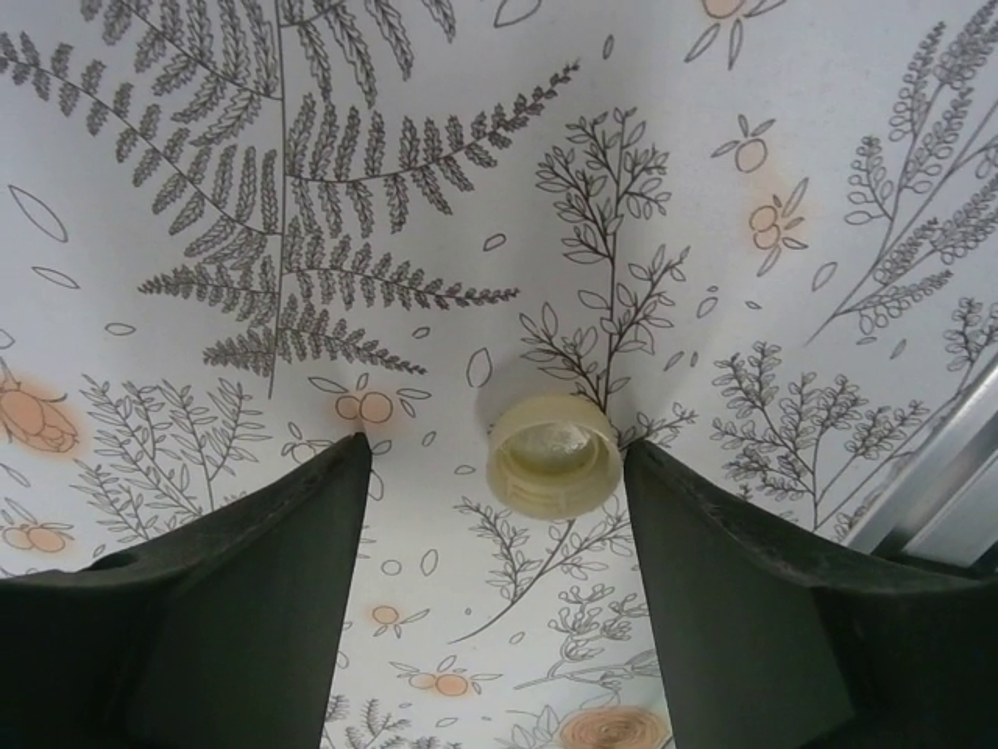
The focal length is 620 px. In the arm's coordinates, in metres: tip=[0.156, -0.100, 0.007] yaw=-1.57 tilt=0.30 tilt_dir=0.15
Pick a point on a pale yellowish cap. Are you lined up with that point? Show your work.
Pale yellowish cap: at (549, 456)
Going straight down, the gripper lands at: (494, 450)
Gap right in the image ~ 0.013 m
Gap up in the image ~ 0.000 m
Image right, in the arm's axes = (cos(yaw), sin(yaw)) = (cos(-1.57), sin(-1.57)) = (0.001, -1.000)
Image up, in the arm's axes = (-sin(yaw), cos(yaw)) = (1.000, 0.001)
Move = gap right * image right + gap up * image up = 0.013 * (0.001, -1.000) + 0.000 * (1.000, 0.001) = (0.000, -0.013) m
Goal = tip + move = (0.156, -0.100) + (0.000, -0.013) = (0.156, -0.113) m
Distance to move = sqrt(0.000**2 + (-0.013)**2) = 0.013 m
Lined up (within 0.02 m)? 0.013 < 0.02, so yes
